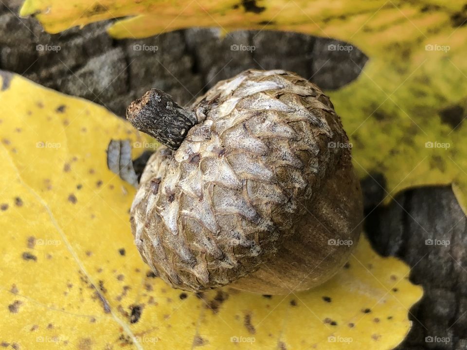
Range to the dark brown stem at [161, 118]? (in millimetres) 66 millimetres.
how far away is the acorn from the camera in this shot
(in millimetres) 62 millimetres.
Give the 3D distance separating the acorn at [247, 186] and the dark brown stem at [161, 118]. (in millimetres) 11 millimetres.
Estimate the camera's range to pixel [233, 187]. (in millimetres) 62 millimetres.
Give me the range from the camera to pixel [0, 141]. (in millimetres) 81 millimetres.
What's the spatial distance between pixel [233, 187] and pixel [91, 137]? (in millimetres) 26 millimetres.
Tell me the distance from the viewpoint to pixel [91, 137]. (in millimetres) 82 millimetres.
How much distance separates the camera from pixel [69, 62]? (in millimetres) 86 millimetres.
